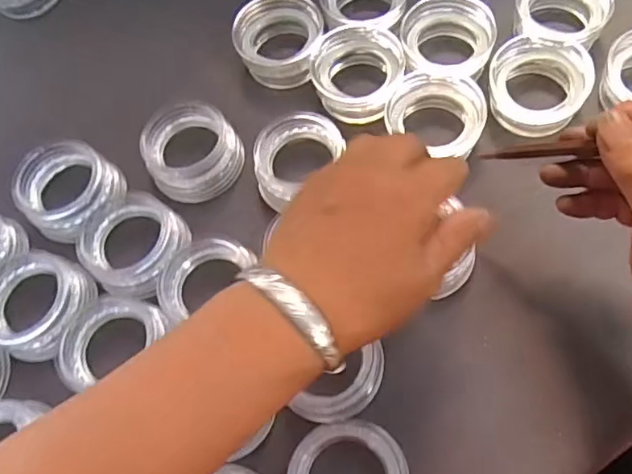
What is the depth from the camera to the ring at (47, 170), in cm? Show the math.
Opposite edges: (28, 221), (100, 153)
True size across the view: about 6.9 cm
Size in pixels = sqrt((100 - 28)^2 + (221 - 153)^2) = 99 px
Focal length: about 550 px
Distance from the camera = focal length * true size / size in pixels = 550 * 6.9 / 99 = 38.3 cm
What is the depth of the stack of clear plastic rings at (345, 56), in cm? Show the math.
Opposite edges: (357, 26), (357, 124)
True size across the view: about 7.1 cm
Size in pixels = 124 - 26 = 98 px
Distance from the camera = focal length * true size / size in pixels = 550 * 7.1 / 98 = 39.8 cm
